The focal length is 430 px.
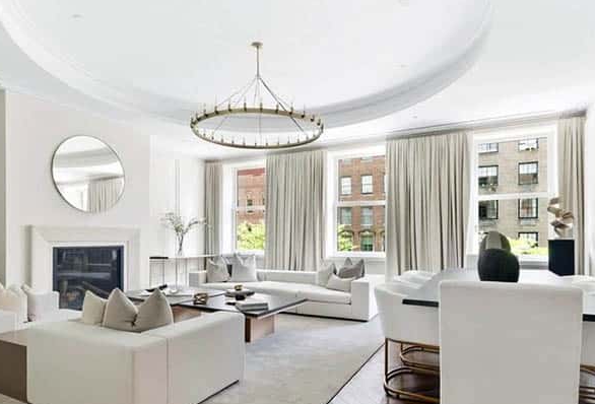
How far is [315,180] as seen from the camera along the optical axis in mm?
7769

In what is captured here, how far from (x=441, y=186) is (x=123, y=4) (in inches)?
198

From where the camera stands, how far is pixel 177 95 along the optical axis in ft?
18.6

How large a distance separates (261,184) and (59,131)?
4.23 metres

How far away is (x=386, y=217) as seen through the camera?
705 cm

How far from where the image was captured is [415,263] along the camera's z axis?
6.78 meters

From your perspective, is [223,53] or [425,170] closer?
[223,53]

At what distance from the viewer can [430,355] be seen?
13.1ft

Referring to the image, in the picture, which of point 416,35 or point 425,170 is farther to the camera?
point 425,170

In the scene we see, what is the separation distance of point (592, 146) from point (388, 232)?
9.16 feet

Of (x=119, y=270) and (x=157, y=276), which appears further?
(x=157, y=276)

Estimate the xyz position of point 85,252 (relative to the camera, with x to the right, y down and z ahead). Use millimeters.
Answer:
(-2844, 675, 5557)

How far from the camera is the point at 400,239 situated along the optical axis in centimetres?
691

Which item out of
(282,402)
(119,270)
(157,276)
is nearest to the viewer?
(282,402)

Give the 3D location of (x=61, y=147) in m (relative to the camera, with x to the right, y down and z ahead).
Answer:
(-2.99, -0.69, 5.24)

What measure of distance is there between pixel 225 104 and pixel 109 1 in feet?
8.98

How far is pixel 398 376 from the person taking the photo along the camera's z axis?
3465 millimetres

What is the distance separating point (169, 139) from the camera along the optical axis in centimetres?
722

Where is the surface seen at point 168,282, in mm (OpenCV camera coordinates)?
(-2395, 1489, 7767)

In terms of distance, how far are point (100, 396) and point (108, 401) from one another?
69 millimetres

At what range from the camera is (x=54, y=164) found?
16.9 feet

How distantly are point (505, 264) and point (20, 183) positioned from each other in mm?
4929

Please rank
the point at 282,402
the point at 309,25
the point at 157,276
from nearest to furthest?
the point at 282,402 → the point at 309,25 → the point at 157,276
